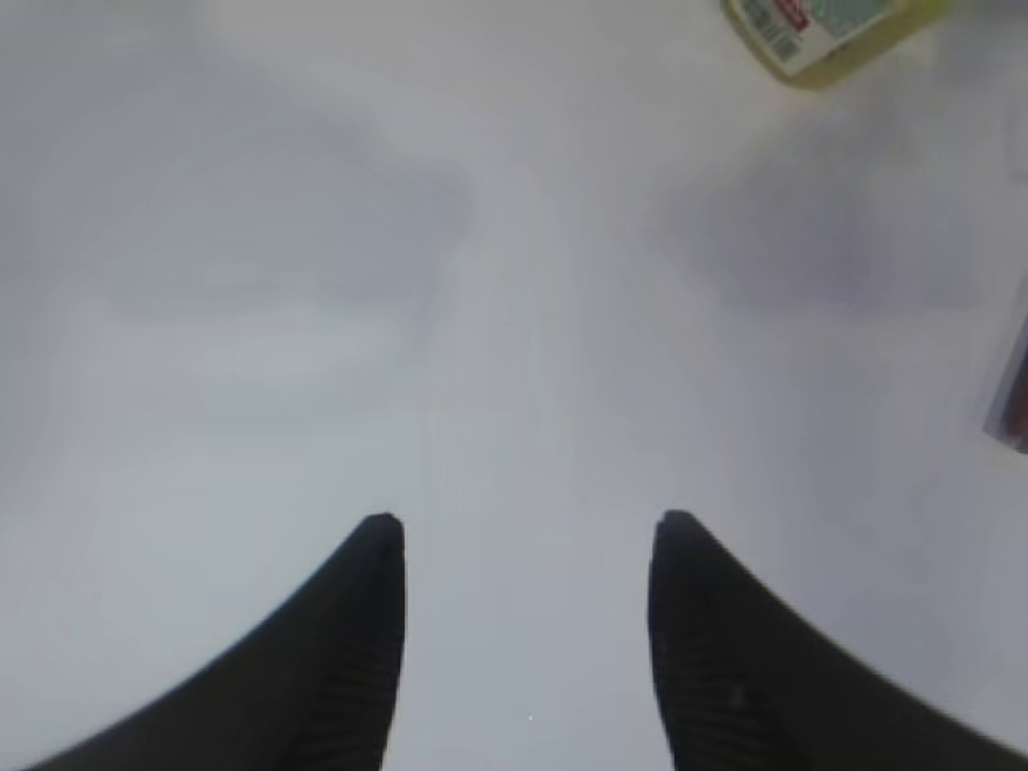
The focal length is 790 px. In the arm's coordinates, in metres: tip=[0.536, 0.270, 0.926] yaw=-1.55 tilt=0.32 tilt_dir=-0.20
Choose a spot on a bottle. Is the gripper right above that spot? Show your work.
Bottle: at (811, 40)
Where the gripper would land: (492, 431)
Error right in the image ≈ 0.090 m
Error up in the image ≈ 0.118 m
Image right, in the arm's axes = (cos(yaw), sin(yaw)) = (cos(-1.55), sin(-1.55)) = (0.021, -1.000)
Image up, in the arm's axes = (-sin(yaw), cos(yaw)) = (1.000, 0.021)
Move = error right · image right + error up · image up = 0.090 · (0.021, -1.000) + 0.118 · (1.000, 0.021) = (0.120, -0.088) m
Target = tip + move = (0.536, 0.270) + (0.120, -0.088) = (0.656, 0.182) m
Length of the move = √(0.120² + (-0.088)²) = 0.149 m
Lined up (within 0.02 m)? 0.149 ≥ 0.02, so no
